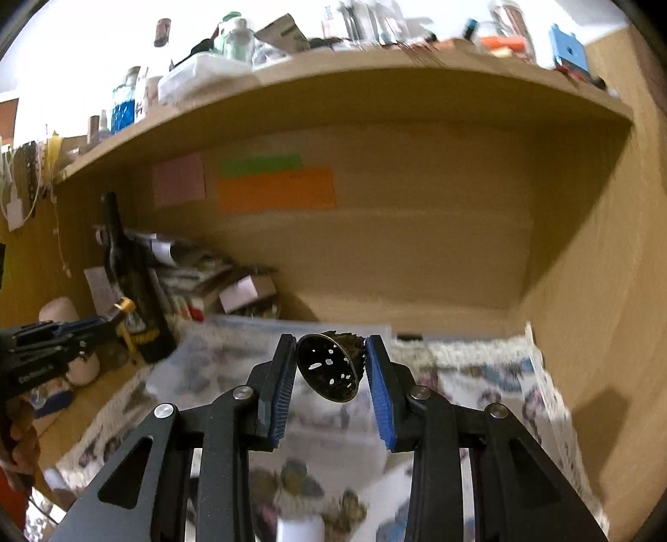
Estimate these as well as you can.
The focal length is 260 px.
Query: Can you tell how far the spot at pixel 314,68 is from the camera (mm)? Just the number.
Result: 137
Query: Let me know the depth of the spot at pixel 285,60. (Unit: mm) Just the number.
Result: 138
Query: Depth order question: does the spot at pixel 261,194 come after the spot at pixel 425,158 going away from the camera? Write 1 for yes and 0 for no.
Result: 1
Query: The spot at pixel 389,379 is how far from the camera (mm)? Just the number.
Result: 83
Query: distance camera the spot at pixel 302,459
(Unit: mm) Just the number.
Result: 220
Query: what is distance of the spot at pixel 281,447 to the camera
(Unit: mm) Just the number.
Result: 233
